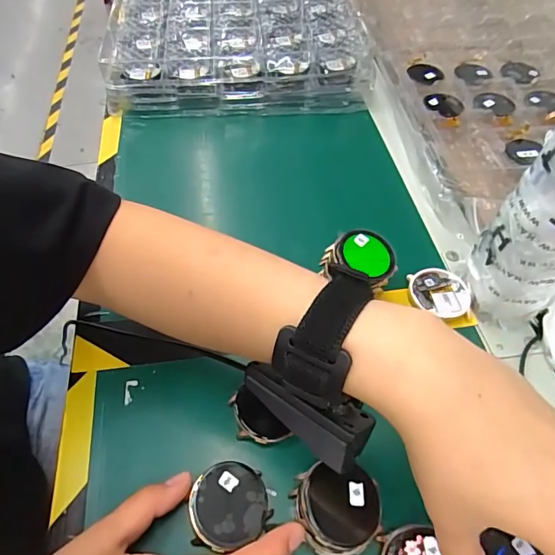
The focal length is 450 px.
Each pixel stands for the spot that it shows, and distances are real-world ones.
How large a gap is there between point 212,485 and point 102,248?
0.15 meters

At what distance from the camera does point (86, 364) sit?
31.9cm

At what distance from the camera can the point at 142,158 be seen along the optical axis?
52.4 centimetres

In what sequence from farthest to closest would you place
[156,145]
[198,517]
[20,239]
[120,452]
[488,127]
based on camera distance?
[156,145] > [488,127] > [120,452] > [198,517] > [20,239]

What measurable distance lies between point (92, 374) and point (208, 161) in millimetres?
318

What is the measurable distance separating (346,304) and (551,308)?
0.22 m

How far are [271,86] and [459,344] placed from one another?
1.252ft

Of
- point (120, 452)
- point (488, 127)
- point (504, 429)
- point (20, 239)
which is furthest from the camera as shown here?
point (488, 127)

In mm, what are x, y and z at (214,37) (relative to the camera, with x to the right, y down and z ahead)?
(-78, -287, 512)

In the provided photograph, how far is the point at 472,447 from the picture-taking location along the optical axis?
188 millimetres

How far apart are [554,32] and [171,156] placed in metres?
0.50

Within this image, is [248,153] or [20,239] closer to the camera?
[20,239]

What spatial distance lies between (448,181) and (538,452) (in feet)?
0.91

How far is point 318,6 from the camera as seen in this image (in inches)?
22.29

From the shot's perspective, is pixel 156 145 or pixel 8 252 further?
pixel 156 145

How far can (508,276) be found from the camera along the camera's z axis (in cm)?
31.4

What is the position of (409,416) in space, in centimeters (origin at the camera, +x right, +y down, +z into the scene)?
(5.2, 5.5, 19.3)

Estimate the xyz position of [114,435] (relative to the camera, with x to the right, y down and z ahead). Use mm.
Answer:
(-110, 104, 301)

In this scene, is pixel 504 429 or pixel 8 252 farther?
pixel 8 252

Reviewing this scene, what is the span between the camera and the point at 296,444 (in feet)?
0.99

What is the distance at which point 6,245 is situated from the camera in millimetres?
215

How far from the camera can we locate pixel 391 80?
51.3 centimetres

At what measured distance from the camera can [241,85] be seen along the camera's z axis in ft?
1.60
